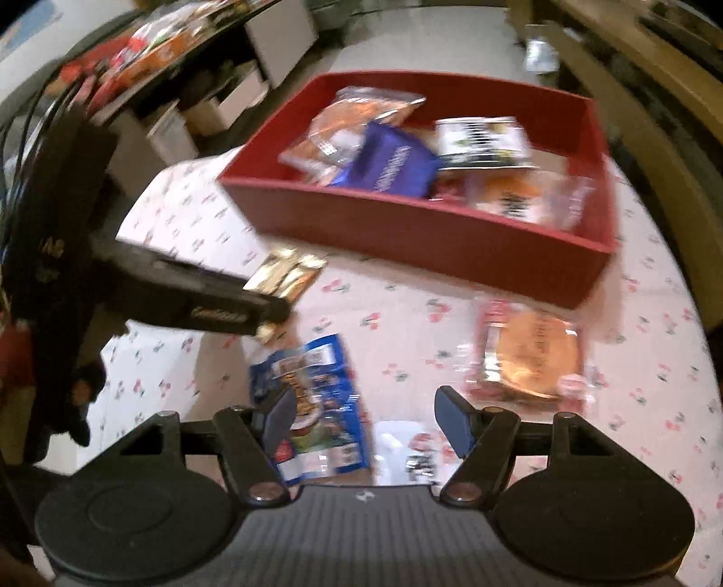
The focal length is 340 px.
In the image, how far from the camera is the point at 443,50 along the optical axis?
41.33 inches

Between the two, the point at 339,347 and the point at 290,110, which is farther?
the point at 290,110

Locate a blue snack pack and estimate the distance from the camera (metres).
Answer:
(312, 407), 0.195 metres

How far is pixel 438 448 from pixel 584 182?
20.7cm

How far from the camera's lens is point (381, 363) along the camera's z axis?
8.50 inches

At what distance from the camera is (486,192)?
201 millimetres

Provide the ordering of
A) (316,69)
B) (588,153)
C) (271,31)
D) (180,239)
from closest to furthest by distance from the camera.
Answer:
1. (588,153)
2. (180,239)
3. (271,31)
4. (316,69)

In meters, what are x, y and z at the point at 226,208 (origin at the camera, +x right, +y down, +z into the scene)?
(-0.147, -0.113, 0.327)

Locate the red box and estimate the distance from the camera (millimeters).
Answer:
[407,235], 210 millimeters

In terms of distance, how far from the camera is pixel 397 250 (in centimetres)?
23.2

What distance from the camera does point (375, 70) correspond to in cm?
27.7

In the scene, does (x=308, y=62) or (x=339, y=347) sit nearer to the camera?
(x=339, y=347)

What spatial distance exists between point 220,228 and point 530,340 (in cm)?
29.5

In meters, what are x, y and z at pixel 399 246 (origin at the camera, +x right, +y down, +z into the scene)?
(0.024, -0.046, 0.225)

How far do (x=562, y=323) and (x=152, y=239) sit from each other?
413 mm

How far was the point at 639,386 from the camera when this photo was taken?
166 mm

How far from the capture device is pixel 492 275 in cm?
21.0

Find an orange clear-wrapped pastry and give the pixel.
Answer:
[529,352]

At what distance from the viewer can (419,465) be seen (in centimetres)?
18.0

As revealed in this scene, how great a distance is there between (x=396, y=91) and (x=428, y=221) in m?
0.199
